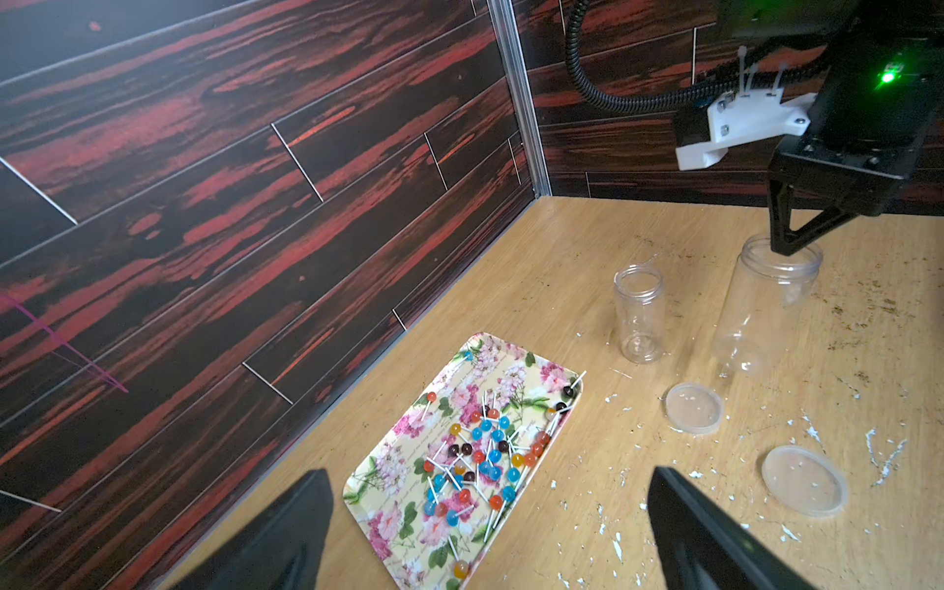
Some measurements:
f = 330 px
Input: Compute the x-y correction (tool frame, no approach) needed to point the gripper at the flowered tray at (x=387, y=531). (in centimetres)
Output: Left: 11.3 centimetres; down: 31.6 centimetres.
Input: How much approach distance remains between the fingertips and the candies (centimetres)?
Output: 22.4 centimetres.
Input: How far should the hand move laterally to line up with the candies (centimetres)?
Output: Left: 0.5 centimetres.
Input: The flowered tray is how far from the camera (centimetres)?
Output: 38.8 centimetres.
